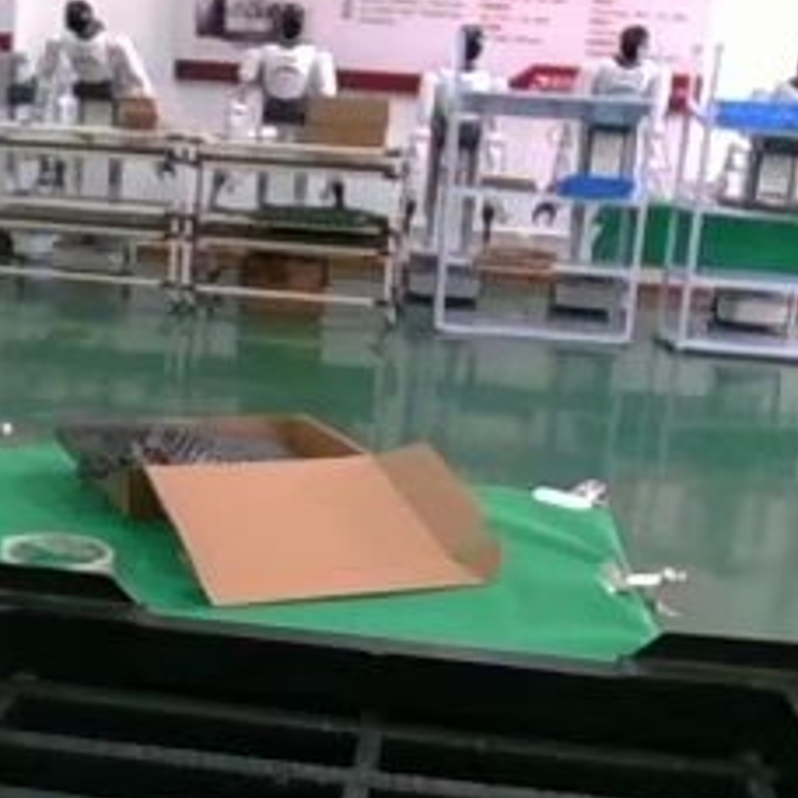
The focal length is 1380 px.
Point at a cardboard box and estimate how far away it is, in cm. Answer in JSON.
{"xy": [334, 526], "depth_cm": 116.9}
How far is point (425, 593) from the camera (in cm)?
112.1
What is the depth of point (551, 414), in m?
5.113
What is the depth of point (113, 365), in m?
5.254
